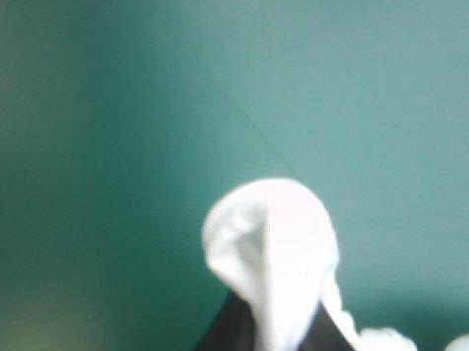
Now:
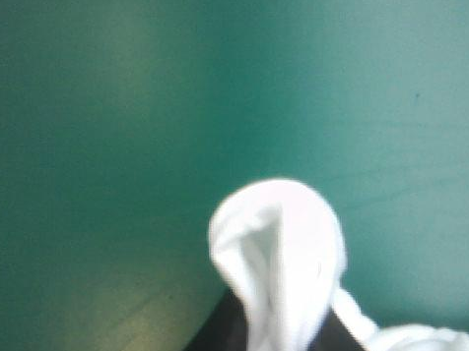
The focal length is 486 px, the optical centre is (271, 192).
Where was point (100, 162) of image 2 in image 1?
[50, 266]
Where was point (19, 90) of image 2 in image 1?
out of view
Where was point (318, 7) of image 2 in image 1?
[185, 153]
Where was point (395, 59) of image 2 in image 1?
[235, 183]
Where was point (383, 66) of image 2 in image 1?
[228, 187]
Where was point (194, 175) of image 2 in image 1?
[117, 267]
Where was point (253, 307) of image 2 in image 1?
moved
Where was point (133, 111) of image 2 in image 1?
[70, 229]
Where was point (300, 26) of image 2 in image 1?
[175, 165]
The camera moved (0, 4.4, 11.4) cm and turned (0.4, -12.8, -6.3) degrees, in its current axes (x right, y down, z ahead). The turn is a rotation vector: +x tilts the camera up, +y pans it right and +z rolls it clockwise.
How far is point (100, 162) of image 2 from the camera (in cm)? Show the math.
In image 1: (50, 266)
Lens distortion: small
Corrected for the turn = (50, 266) rotated by (-0.4, 12.8, 6.3) degrees = (164, 247)
Parallax in y = 247 − 162 = 85 px
Pixels from centre = 247 − 192 = 55 px
Depth = (focal length × move down − pixels from centre × move ahead) ÷ parallax = (486 × 4.4 − 55 × 11.4) ÷ 85 = (2138.4 − 627) ÷ 85 = 1511.4 ÷ 85 = 17.8 cm
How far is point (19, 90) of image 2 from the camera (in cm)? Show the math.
In image 1: out of view, so can't triangulate
Estimated depth ≈ 19.1 cm
